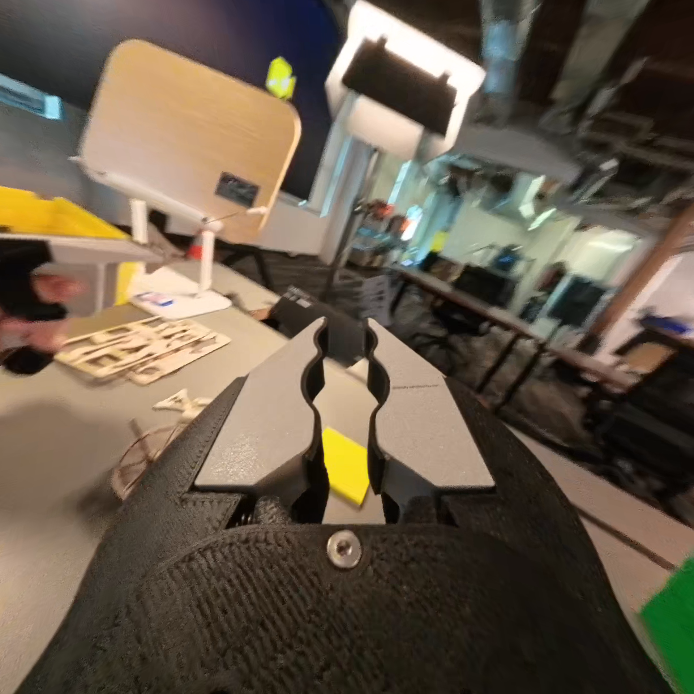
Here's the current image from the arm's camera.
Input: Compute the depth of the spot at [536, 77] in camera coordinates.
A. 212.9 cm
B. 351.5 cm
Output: B
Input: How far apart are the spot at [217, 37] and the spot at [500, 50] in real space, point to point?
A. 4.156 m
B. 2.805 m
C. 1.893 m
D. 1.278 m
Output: B
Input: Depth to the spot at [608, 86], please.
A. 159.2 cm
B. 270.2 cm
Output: B
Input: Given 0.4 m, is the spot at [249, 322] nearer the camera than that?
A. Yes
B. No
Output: B
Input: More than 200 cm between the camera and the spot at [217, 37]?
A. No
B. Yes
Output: A
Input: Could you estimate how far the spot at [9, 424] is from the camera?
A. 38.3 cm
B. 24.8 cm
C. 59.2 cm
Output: B
